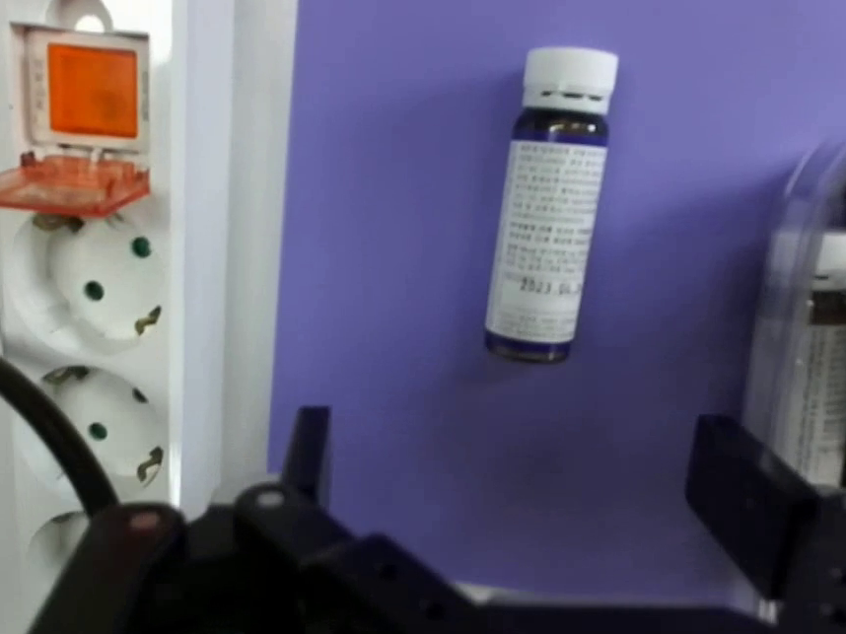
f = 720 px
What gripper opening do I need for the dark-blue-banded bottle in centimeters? Around 2.4 centimeters
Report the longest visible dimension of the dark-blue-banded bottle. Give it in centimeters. Around 7.7 centimeters
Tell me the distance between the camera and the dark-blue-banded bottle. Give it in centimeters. Around 17.5 centimeters
